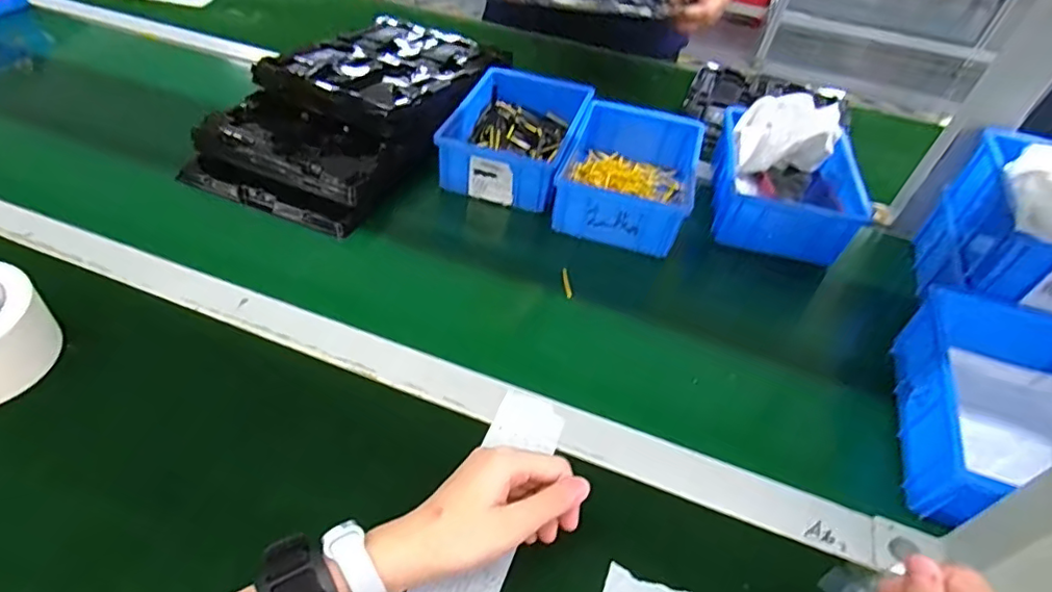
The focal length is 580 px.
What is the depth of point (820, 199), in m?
0.600
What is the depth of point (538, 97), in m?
0.666
